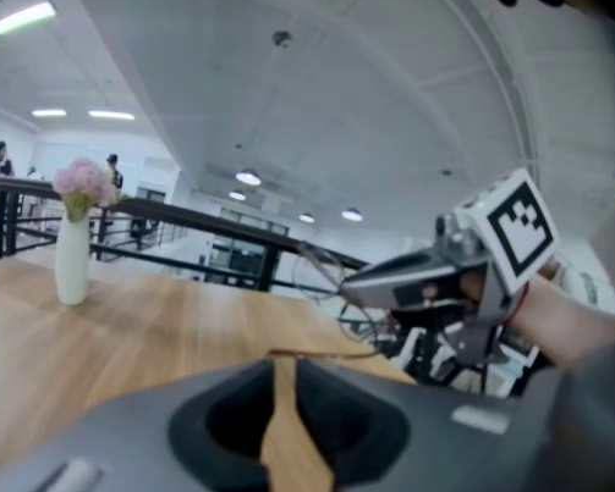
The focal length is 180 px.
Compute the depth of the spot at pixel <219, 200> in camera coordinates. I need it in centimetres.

I'd estimate 622.5 centimetres.

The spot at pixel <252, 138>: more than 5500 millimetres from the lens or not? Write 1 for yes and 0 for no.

0

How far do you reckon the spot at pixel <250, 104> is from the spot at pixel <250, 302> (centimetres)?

Somewhere around 377.6 centimetres.

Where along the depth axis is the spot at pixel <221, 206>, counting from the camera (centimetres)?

Estimated at 624.6 centimetres.

